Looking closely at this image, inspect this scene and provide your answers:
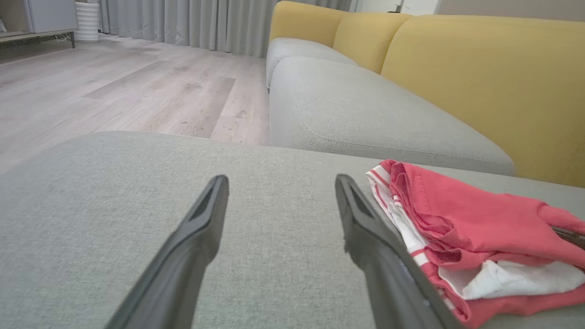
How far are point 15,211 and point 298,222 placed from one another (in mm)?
238

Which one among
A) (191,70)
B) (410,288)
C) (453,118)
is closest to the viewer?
(410,288)

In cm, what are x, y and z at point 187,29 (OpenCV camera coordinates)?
(-127.8, -164.0, 316.7)

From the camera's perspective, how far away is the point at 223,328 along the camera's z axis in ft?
0.498

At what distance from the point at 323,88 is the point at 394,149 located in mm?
329

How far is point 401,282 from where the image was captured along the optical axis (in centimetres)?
6.5

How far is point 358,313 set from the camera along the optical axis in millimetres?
174

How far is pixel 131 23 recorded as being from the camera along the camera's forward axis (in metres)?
3.052

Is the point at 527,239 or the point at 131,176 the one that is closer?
the point at 527,239

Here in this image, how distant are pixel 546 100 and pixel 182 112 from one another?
1398 mm

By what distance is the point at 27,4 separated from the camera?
1.629 metres

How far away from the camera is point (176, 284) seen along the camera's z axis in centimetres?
6.1

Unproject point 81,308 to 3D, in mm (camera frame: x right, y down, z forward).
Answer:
(-123, 84, 146)

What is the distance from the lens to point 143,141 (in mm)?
346

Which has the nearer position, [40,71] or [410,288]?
[410,288]

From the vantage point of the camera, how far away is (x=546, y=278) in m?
0.196

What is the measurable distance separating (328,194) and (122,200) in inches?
7.76

